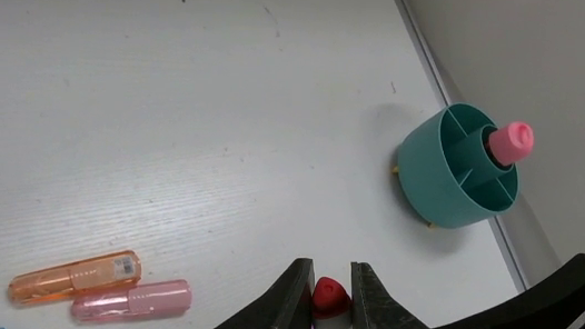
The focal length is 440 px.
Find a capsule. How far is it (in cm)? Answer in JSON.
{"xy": [117, 269], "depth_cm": 33.5}
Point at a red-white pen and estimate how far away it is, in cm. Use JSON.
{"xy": [329, 300], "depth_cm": 14.0}
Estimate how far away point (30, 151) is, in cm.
33.6
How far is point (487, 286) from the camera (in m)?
0.62
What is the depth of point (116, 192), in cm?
36.5
